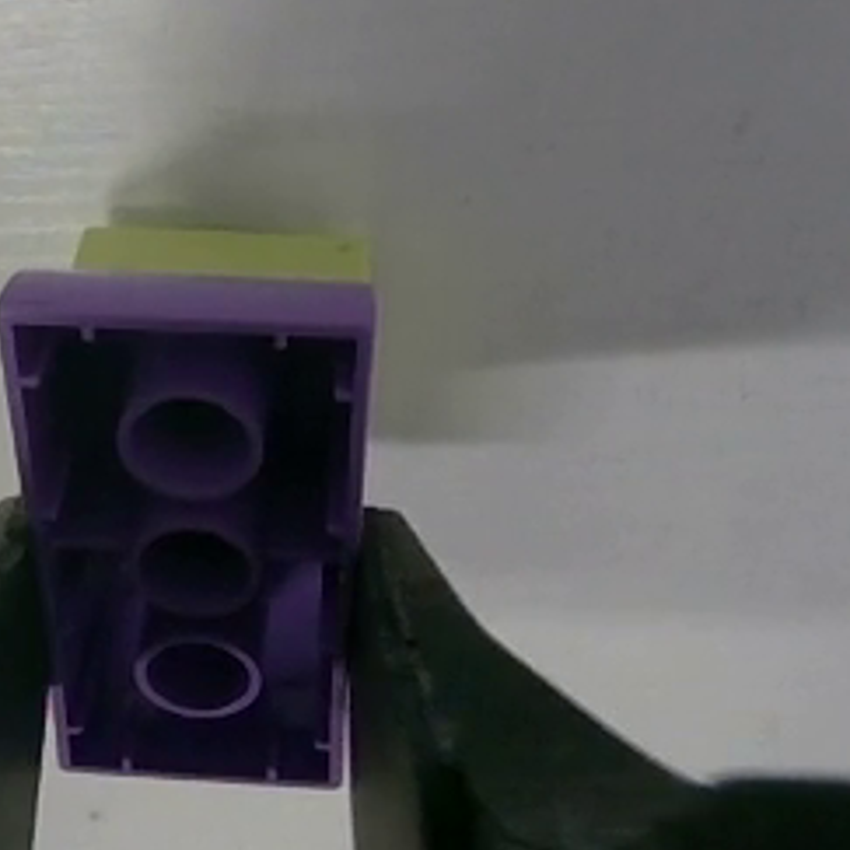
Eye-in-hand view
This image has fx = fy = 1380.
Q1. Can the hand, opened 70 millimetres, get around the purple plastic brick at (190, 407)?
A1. yes

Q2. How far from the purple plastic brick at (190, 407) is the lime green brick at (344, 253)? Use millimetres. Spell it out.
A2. twenty-nine millimetres

